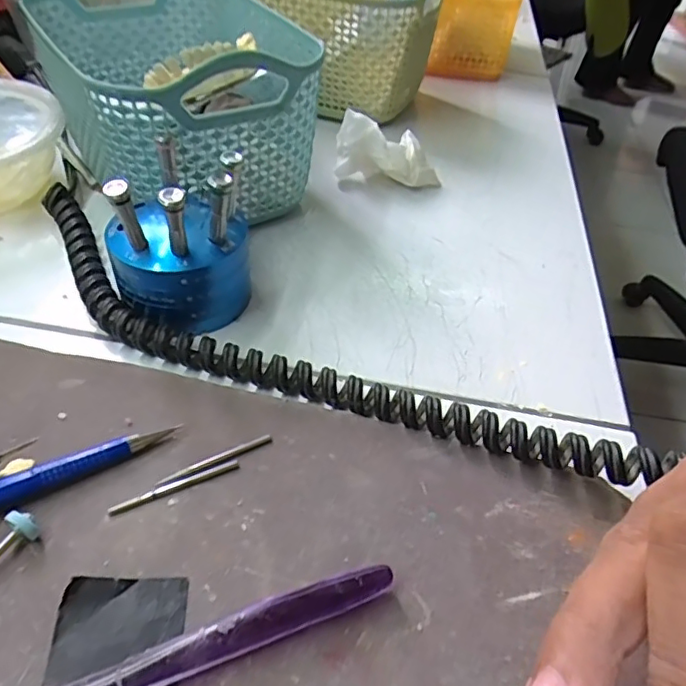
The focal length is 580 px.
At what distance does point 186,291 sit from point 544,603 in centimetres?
17.3

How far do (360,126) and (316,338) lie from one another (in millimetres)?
149

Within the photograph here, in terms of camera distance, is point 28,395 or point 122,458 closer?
point 122,458

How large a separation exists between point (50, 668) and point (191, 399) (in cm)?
9.6

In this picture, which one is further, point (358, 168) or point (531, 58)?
point (531, 58)

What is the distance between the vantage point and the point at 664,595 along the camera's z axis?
0.116m

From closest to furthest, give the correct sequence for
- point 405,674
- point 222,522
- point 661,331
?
1. point 405,674
2. point 222,522
3. point 661,331

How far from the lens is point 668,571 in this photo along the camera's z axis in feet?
0.382

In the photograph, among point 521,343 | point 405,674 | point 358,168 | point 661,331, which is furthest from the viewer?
point 661,331

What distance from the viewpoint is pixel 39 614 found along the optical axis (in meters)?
0.167

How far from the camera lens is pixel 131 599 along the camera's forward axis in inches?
6.73

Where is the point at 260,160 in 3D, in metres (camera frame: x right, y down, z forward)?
(-0.040, -0.089, 0.284)

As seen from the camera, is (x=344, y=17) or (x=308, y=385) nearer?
(x=308, y=385)

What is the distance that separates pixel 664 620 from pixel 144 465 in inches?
6.33

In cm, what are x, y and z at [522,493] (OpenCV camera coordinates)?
(6.4, 5.3, 20.6)

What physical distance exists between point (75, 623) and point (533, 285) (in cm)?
24.8

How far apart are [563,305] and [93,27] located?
0.315 metres

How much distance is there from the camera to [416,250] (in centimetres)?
31.7

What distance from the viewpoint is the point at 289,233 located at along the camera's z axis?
12.45 inches

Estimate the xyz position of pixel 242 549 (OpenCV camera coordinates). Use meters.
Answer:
(-0.032, 0.066, 0.185)

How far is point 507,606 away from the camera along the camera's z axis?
6.99 inches

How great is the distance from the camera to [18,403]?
0.722ft

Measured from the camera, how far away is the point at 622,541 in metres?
0.132
